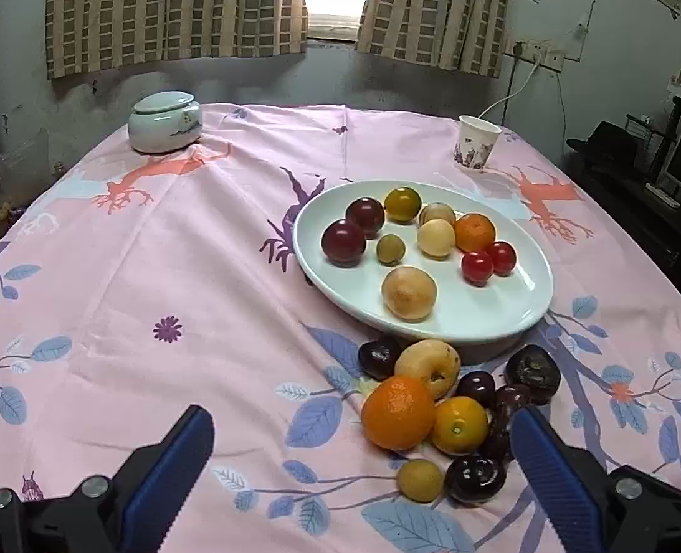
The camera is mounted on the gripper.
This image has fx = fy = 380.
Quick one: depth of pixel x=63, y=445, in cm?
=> Approximately 19.1 centimeters.
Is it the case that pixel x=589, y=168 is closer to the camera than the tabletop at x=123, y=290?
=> no
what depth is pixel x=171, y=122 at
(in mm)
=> It's 547 millimeters away.
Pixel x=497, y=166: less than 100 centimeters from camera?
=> yes
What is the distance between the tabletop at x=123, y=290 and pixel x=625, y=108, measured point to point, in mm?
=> Roughly 1752 millimeters in a straight line.
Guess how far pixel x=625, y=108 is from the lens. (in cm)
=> Estimated at 114.3 centimeters.
